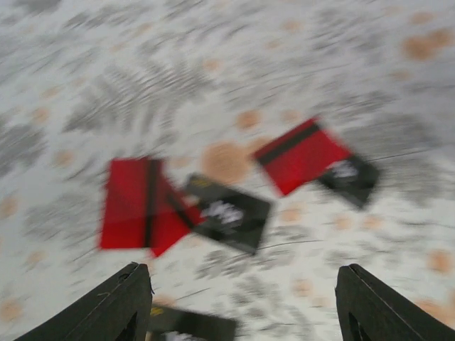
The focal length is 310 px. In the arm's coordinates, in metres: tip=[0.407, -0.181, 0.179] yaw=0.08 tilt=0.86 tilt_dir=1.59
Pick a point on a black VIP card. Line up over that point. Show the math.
Black VIP card: at (234, 211)
Going straight down, the gripper lands at: (231, 298)
Offset right in the picture: about 0.003 m
Offset up in the picture: about 0.073 m
Picture right, in the arm's axes = (cos(yaw), sin(yaw)) = (cos(0.08), sin(0.08)) = (0.997, 0.080)
Picture up, in the arm's axes = (-sin(yaw), cos(yaw)) = (-0.080, 0.997)
Move = offset right * picture right + offset up * picture up = 0.003 * (0.997, 0.080) + 0.073 * (-0.080, 0.997) = (-0.003, 0.073) m
Goal = tip + move = (0.407, -0.181) + (-0.003, 0.073) = (0.404, -0.108) m
Length of the move = sqrt((-0.003)^2 + 0.073^2) = 0.073 m
Lined up before moving (within 0.02 m)? 0.073 >= 0.02, so no
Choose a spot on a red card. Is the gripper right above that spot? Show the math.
Red card: at (295, 158)
Going straight down, the gripper lands at: (231, 298)
Offset right in the picture: about 0.062 m
Offset up in the picture: about 0.127 m
Picture right, in the arm's axes = (cos(yaw), sin(yaw)) = (cos(0.08), sin(0.08)) = (0.997, 0.080)
Picture up, in the arm's axes = (-sin(yaw), cos(yaw)) = (-0.080, 0.997)
Move = offset right * picture right + offset up * picture up = 0.062 * (0.997, 0.080) + 0.127 * (-0.080, 0.997) = (0.052, 0.132) m
Goal = tip + move = (0.407, -0.181) + (0.052, 0.132) = (0.459, -0.049) m
Length of the move = sqrt(0.052^2 + 0.132^2) = 0.142 m
Lined up (within 0.02 m)? 0.142 >= 0.02, so no
